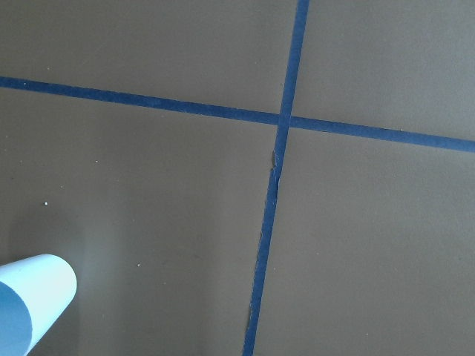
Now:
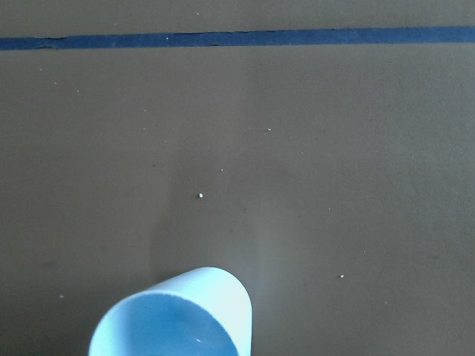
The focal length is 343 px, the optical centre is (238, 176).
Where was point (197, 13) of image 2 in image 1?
[48, 68]
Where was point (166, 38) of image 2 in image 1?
[24, 83]
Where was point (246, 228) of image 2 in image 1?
[76, 229]
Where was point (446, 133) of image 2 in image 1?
[210, 177]
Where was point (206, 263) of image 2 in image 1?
[47, 251]
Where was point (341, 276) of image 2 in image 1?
[138, 265]
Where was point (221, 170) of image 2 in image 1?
[61, 186]
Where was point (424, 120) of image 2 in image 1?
[198, 167]
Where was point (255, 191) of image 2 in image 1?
[84, 204]
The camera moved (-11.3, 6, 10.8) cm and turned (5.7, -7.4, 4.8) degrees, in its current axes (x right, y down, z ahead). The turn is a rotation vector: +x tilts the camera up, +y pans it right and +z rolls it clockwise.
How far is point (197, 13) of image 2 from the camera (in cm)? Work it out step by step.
In image 1: (48, 68)
Lens distortion: small
With the camera's turn undone = (48, 68) rotated by (-5.7, 7.4, -4.8) degrees = (100, 123)
Parallax in y = 123 - 13 = 110 px
Pixels from centre = 123 - 176 = -53 px
Depth = (focal length * move down - pixels from centre * move ahead) / parallax = (343 * 6 - (-53) * 10.8) / 110 = (2058 - (-572.4)) / 110 = 2630.4 / 110 = 23.9 cm
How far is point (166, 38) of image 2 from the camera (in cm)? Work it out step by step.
In image 1: (24, 83)
Lens distortion: small
With the camera's turn undone = (24, 83) rotated by (-5.7, 7.4, -4.8) degrees = (80, 139)
Parallax in y = 139 - 38 = 101 px
Pixels from centre = 139 - 176 = -37 px
Depth = (focal length * move down - pixels from centre * move ahead) / parallax = (343 * 6 - (-37) * 10.8) / 101 = (2058 - (-399.6)) / 101 = 2457.6 / 101 = 24.3 cm
